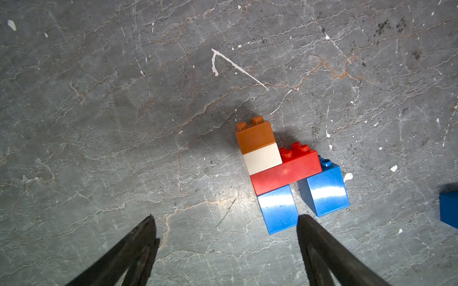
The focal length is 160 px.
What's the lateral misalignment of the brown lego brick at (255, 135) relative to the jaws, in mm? right by 23mm
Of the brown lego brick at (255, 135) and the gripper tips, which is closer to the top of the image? the brown lego brick at (255, 135)
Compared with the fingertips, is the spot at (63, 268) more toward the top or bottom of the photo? bottom
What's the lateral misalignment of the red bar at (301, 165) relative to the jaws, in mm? right by 64mm
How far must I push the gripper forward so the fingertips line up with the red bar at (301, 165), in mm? 55mm
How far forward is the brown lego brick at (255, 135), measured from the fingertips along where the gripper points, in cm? 6.3cm
